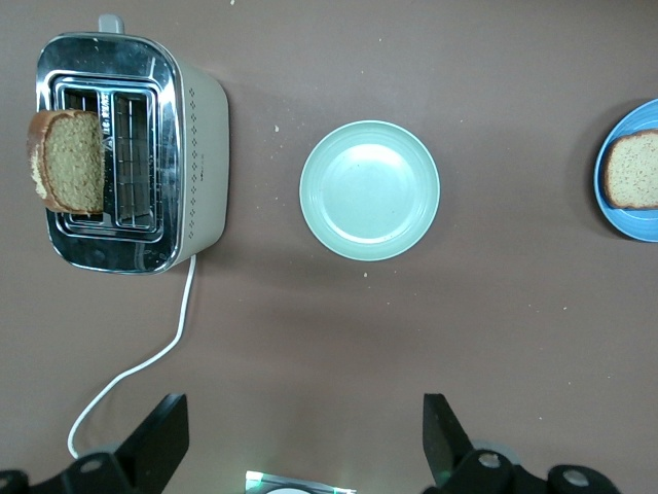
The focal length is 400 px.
Taken left-right from the claw, the toaster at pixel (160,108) is located 16.5 cm left.
Centering the tool tip on the slice at pixel (65,146) calls for a sideways translation of 25.6 cm left.
Depth-wise, along the approach, the toaster lies in front of the fingers by 25.6 cm.
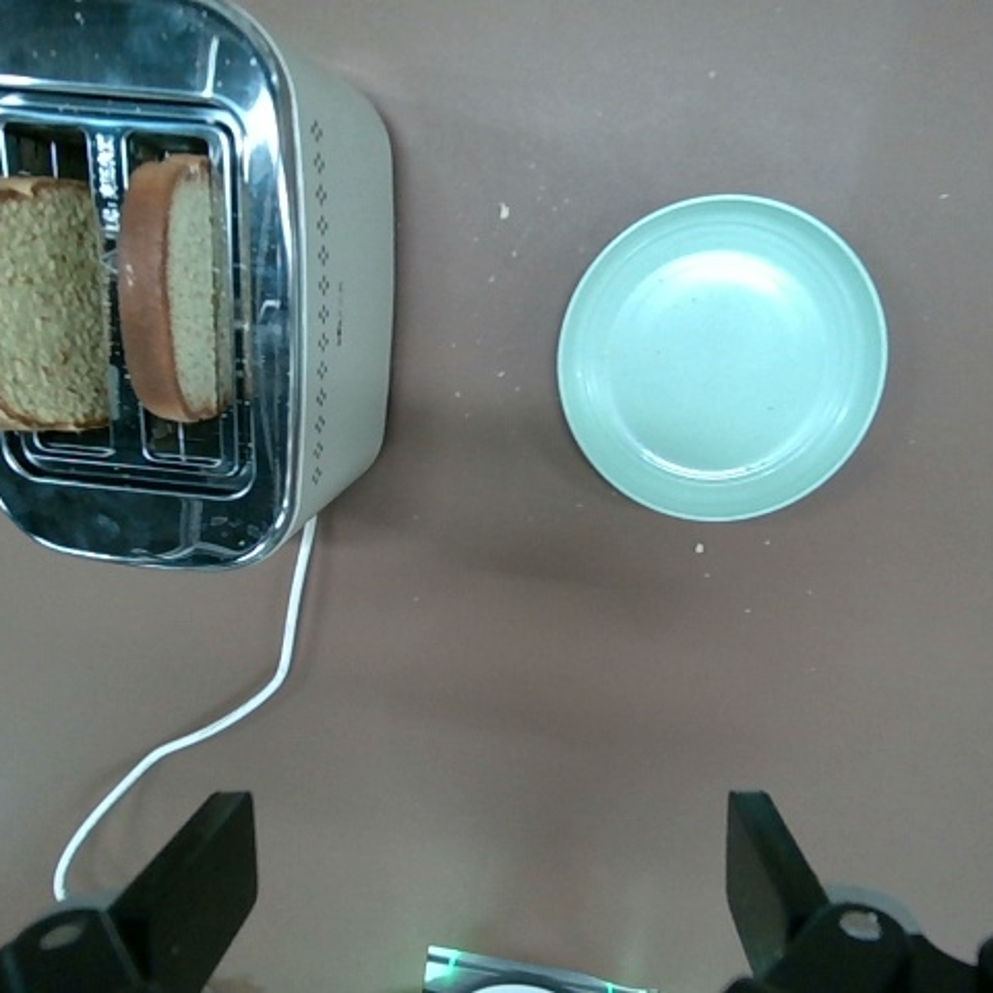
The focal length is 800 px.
Taken left-right from the claw, the mint-green plate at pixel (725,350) is located 12.4 cm right.
Depth-wise, along the approach, the mint-green plate lies in front of the fingers by 35.5 cm.
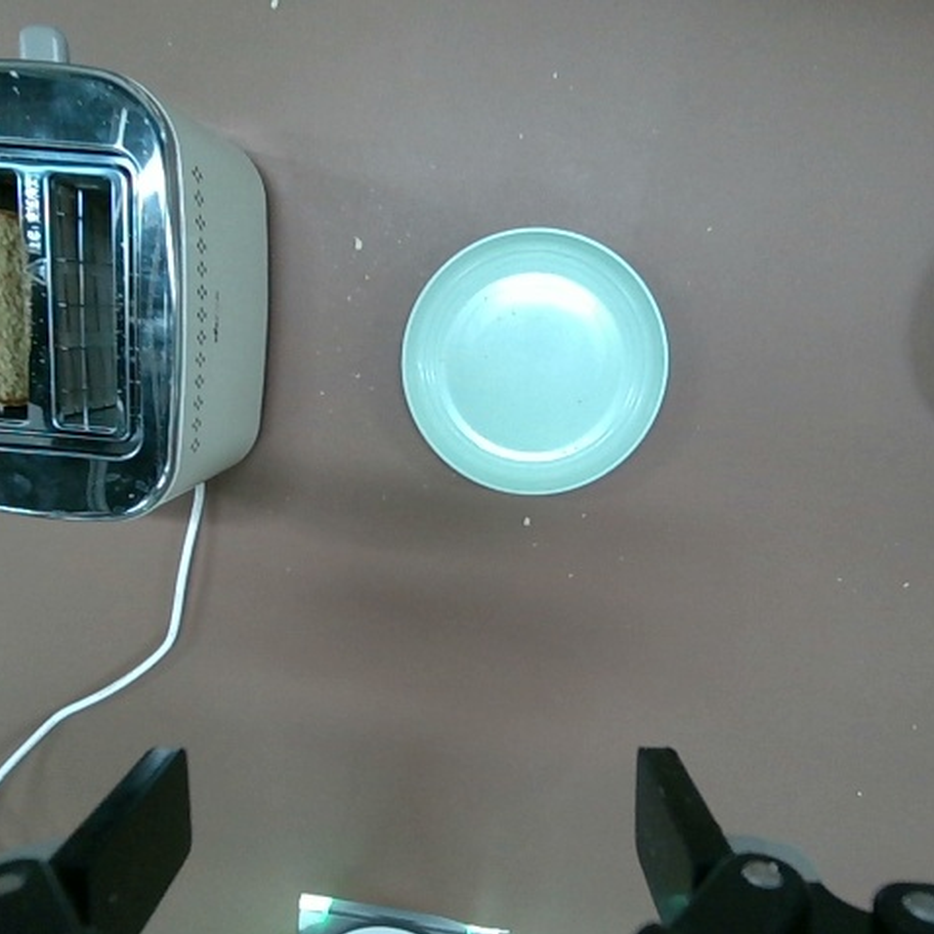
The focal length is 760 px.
Taken left-right from the claw, the toaster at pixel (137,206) is located 16.5 cm left.
Depth-wise, along the approach, the toaster lies in front of the fingers by 25.6 cm.
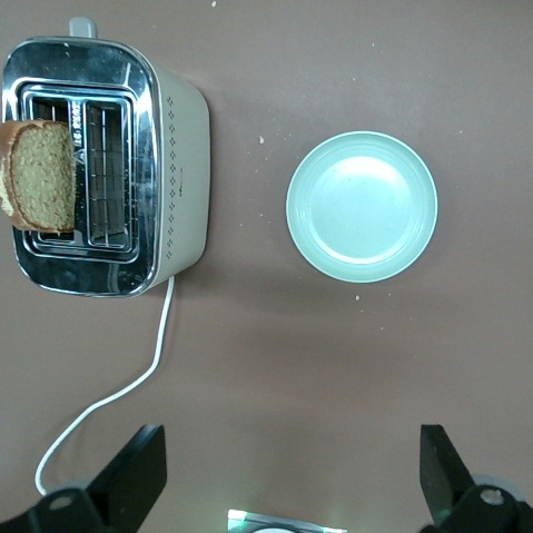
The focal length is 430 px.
Taken left-right from the claw, the toaster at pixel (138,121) is located 16.4 cm left.
Depth-wise, along the approach, the toaster lies in front of the fingers by 25.8 cm.
